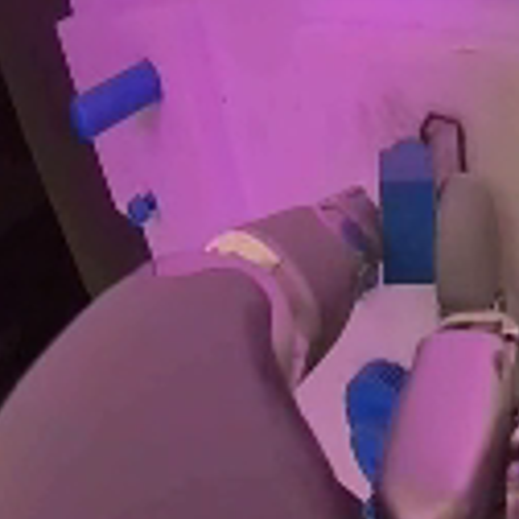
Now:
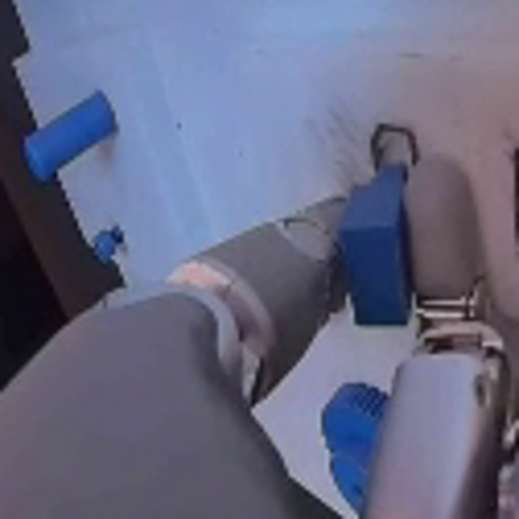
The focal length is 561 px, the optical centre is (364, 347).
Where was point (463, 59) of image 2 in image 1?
[514, 61]
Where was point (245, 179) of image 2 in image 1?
[289, 155]
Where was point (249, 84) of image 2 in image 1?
[302, 65]
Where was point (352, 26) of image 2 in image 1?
[410, 20]
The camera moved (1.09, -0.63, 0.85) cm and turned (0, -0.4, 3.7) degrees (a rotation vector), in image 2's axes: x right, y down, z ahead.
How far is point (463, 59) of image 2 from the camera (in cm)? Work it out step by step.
Match in image 1: (514, 61)
Lens distortion: too large to triangulate
Depth by eye ≈ 11.1 cm
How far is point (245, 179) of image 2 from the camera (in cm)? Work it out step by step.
Match in image 1: (289, 155)
Lens distortion: too large to triangulate
Depth by eye ≈ 17.0 cm
